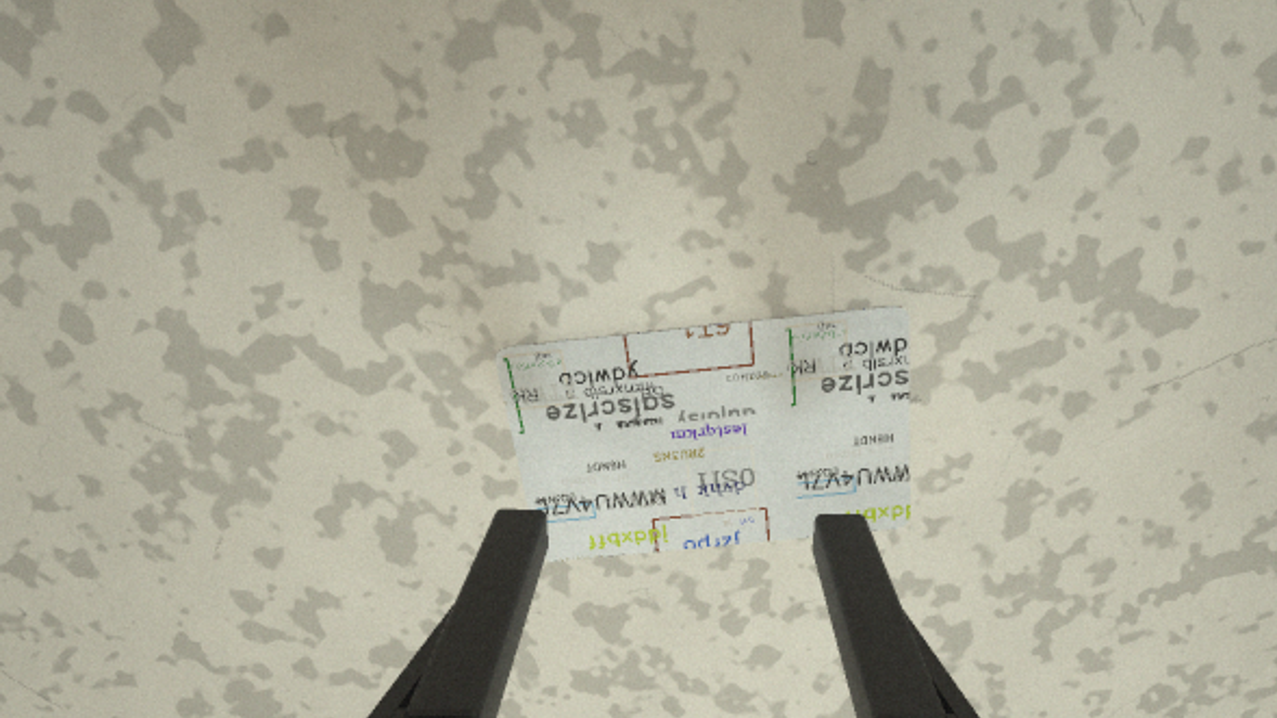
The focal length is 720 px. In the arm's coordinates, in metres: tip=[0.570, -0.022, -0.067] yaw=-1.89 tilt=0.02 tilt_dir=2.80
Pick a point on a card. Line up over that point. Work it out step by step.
Card: pixel (714, 430)
Spot straight below the gripper: (682, 442)
Gap right in the image ≈ 0.006 m
Gap up in the image ≈ 0.003 m
Image right, in the arm's axes = (cos(yaw), sin(yaw)) = (cos(-1.89), sin(-1.89)) = (-0.314, -0.949)
Image up, in the arm's axes = (-sin(yaw), cos(yaw)) = (0.949, -0.314)
Move = gap right × image right + gap up × image up = 0.006 × (-0.314, -0.949) + 0.003 × (0.949, -0.314) = (0.001, -0.007) m
Target = tip + move = (0.570, -0.022) + (0.001, -0.007) = (0.571, -0.029) m
Length of the move = √(0.001² + (-0.007)²) = 0.007 m
Lined up before moving (within 0.02 m)? 0.007 < 0.02, so yes
